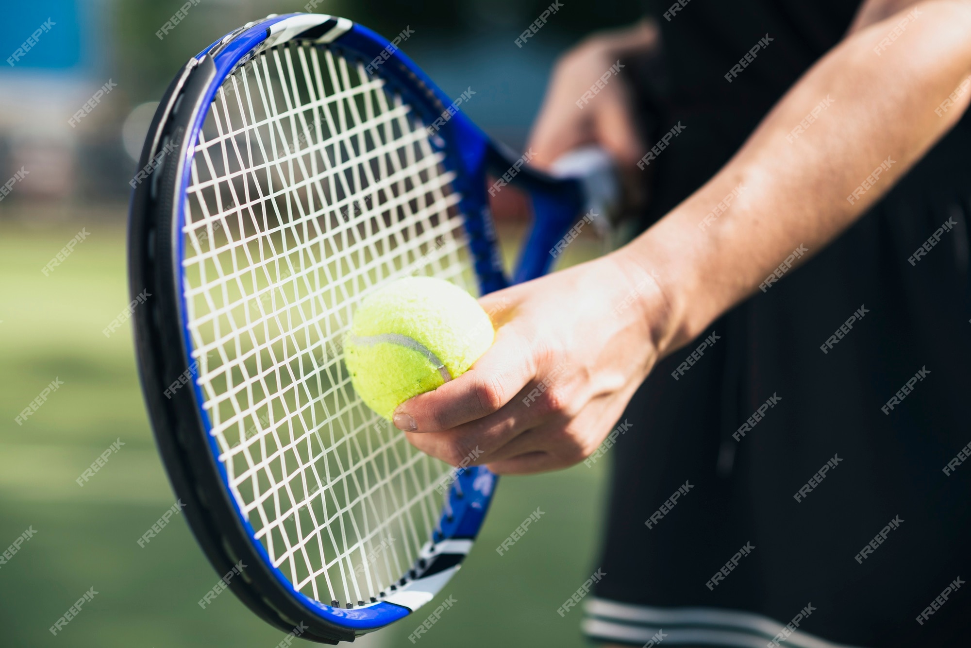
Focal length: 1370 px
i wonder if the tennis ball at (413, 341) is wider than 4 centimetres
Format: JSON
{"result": true}
